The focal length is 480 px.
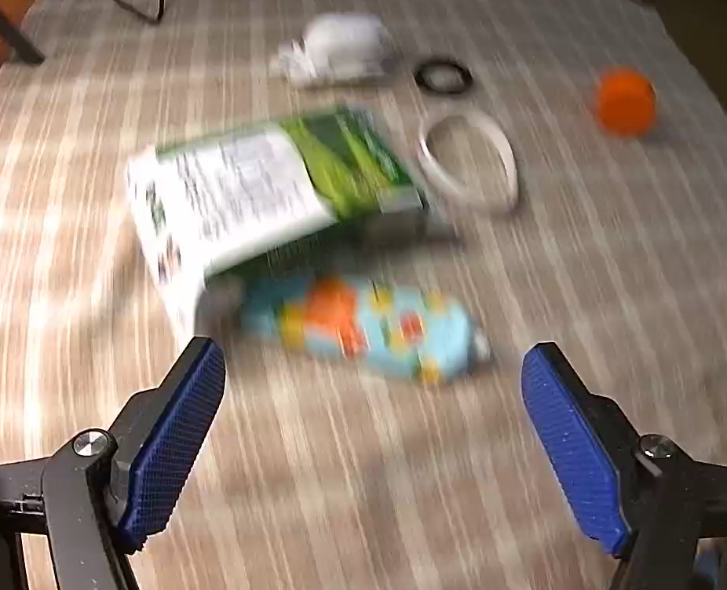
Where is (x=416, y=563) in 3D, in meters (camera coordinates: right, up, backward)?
(0.022, -0.117, -0.186)

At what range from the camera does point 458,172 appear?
0.27 metres

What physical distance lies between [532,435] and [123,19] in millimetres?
364

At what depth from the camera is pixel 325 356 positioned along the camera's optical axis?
21.2cm

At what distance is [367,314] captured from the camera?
0.21 meters

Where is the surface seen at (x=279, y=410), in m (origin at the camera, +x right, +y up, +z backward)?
(-0.035, -0.050, -0.199)

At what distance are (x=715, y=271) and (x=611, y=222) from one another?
10.2 cm

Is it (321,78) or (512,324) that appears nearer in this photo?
(512,324)

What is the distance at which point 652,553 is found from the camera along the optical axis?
0.05 metres

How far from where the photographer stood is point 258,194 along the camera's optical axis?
0.20 meters

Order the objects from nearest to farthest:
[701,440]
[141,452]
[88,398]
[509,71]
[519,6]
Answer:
[141,452], [88,398], [701,440], [509,71], [519,6]

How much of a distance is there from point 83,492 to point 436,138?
260 millimetres

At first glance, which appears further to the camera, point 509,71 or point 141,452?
point 509,71

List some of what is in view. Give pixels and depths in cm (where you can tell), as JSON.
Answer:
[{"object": "green-and-white carton", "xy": [273, 197], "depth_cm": 20.0}, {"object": "blue snack wrapper", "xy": [367, 330], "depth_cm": 21.2}, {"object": "white ring", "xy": [469, 162]}, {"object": "orange ball", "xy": [626, 103], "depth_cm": 29.0}]

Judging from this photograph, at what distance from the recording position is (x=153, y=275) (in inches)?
7.71

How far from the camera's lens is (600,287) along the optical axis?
0.837 ft

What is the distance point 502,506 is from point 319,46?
26.4 centimetres

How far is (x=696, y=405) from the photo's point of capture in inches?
9.43
